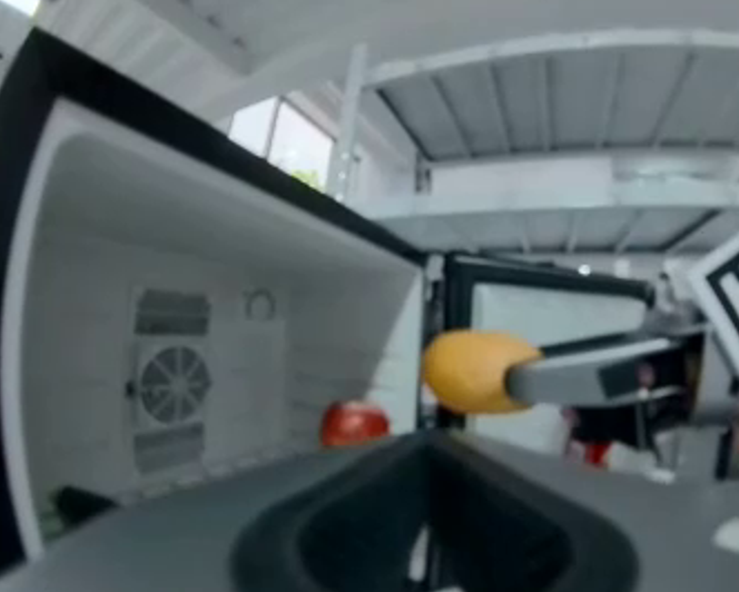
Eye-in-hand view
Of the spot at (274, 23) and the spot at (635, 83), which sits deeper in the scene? the spot at (274, 23)
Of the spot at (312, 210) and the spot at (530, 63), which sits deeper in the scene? the spot at (530, 63)
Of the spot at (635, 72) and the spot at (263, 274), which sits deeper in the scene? the spot at (635, 72)
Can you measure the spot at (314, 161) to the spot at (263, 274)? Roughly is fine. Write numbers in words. five hundred thirty-one centimetres
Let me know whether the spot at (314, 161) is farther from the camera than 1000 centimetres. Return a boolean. false
